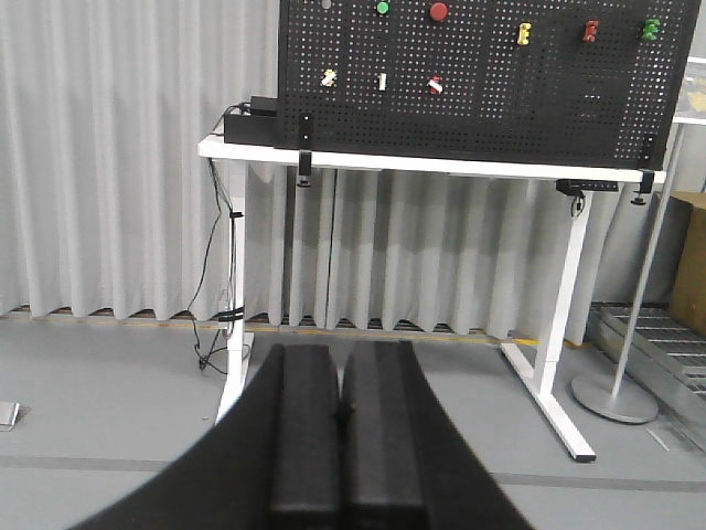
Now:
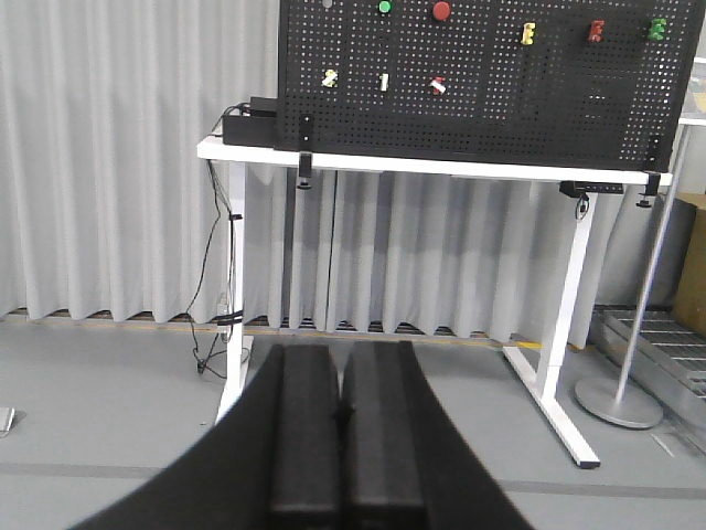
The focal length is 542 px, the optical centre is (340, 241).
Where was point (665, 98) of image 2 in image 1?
[659, 97]
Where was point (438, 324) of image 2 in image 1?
[437, 321]
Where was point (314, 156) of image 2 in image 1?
[314, 154]
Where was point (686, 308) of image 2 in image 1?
[682, 305]
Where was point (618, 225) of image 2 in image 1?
[614, 223]
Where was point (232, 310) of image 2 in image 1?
[233, 307]
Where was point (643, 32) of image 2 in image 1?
[637, 32]
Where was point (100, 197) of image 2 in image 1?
[102, 195]
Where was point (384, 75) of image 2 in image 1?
[382, 75]
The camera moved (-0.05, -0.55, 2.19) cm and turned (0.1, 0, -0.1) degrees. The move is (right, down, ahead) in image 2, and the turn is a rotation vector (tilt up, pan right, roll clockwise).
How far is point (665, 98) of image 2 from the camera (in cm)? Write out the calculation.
In image 1: (659, 97)
Lens distortion: small
Without the rotation = (659, 97) rotated by (-0.1, 0, 0.1) degrees = (659, 99)
Disparity in x = 659 - 665 = -6 px, too small to triangulate
Depth by eye ≈ 133.3 cm
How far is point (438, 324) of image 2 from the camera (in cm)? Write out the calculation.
In image 1: (437, 321)
Lens distortion: small
Without the rotation = (437, 321) rotated by (-0.1, 0, 0.1) degrees = (437, 322)
Disparity in y = 322 - 324 = -2 px, too small to triangulate
Depth by eye ≈ 226.4 cm
